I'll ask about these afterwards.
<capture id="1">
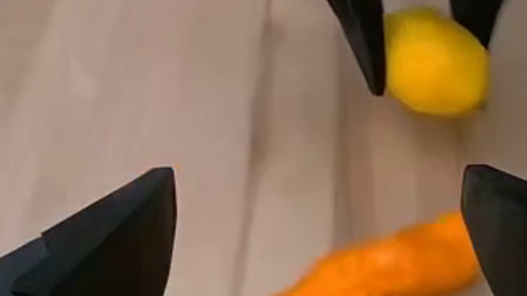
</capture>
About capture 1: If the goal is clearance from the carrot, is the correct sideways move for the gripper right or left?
left
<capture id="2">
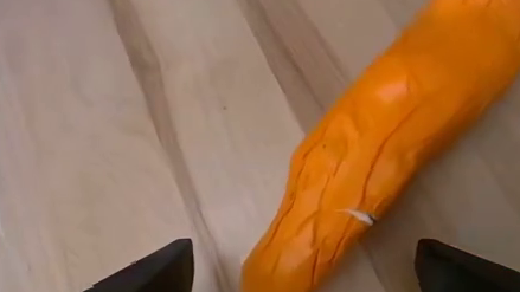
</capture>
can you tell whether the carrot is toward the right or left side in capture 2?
right
